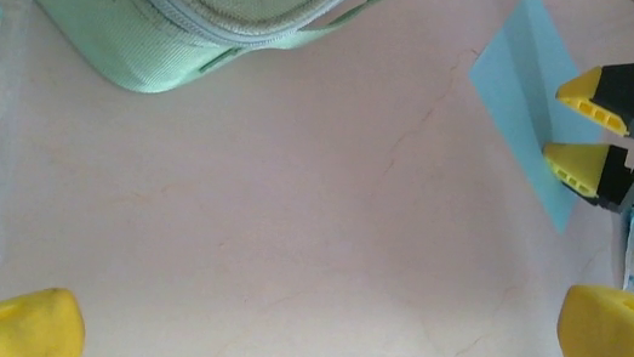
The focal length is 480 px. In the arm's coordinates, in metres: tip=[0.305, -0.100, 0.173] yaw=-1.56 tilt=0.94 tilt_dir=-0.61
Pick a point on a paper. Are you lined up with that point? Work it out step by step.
Paper: at (519, 73)
Where the gripper would land if it went straight down: (100, 287)
Offset right in the picture: about 0.378 m
Offset up in the picture: about 0.192 m
Picture right, in the arm's axes = (cos(yaw), sin(yaw)) = (cos(-1.56), sin(-1.56)) = (0.011, -1.000)
Picture up, in the arm's axes = (-sin(yaw), cos(yaw)) = (1.000, 0.011)
Move = offset right * picture right + offset up * picture up = 0.378 * (0.011, -1.000) + 0.192 * (1.000, 0.011) = (0.196, -0.376) m
Goal = tip + move = (0.305, -0.100) + (0.196, -0.376) = (0.501, -0.476) m
Length of the move = sqrt(0.196^2 + (-0.376)^2) = 0.424 m
Lined up (within 0.02 m)? 0.424 >= 0.02, so no
